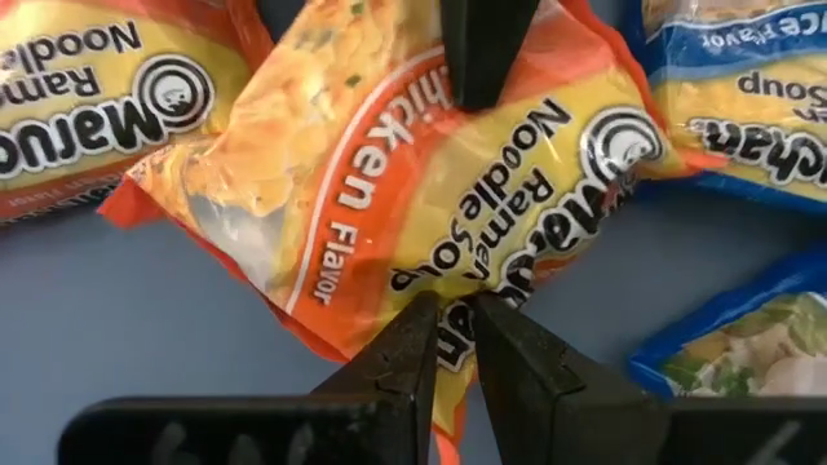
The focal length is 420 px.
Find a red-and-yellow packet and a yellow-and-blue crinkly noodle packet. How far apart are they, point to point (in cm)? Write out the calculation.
Red-and-yellow packet: at (366, 195), depth: about 9.9 cm
Yellow-and-blue crinkly noodle packet: at (730, 53), depth: about 13.4 cm
Difference across the image: about 12.4 cm
Depth difference = 13.4 - 9.9 = 3.5 cm
Straight-line distance = sqrt(difference across the image^2 + depth difference^2) = sqrt(12.4^2 + 3.5^2) = 12.9 cm
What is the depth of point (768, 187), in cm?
12.7
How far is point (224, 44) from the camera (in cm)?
13.7
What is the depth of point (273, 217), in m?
0.099
